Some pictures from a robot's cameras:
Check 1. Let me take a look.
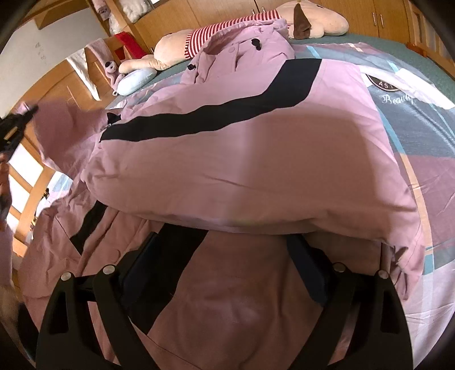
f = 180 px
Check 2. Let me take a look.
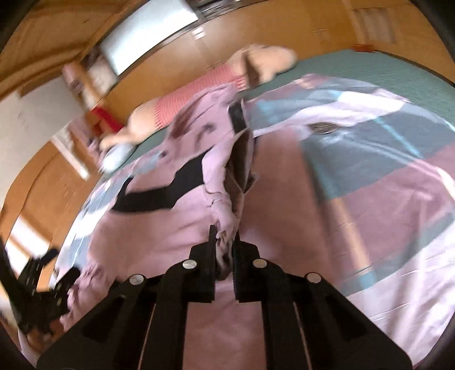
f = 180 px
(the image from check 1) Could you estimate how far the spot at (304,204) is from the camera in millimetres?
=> 85
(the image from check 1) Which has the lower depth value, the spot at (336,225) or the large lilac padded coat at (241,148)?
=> spot at (336,225)
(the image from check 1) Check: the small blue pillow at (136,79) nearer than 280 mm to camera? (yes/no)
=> No
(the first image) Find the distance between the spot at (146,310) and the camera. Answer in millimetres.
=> 91
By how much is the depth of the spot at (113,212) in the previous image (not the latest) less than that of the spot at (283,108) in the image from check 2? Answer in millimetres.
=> 239
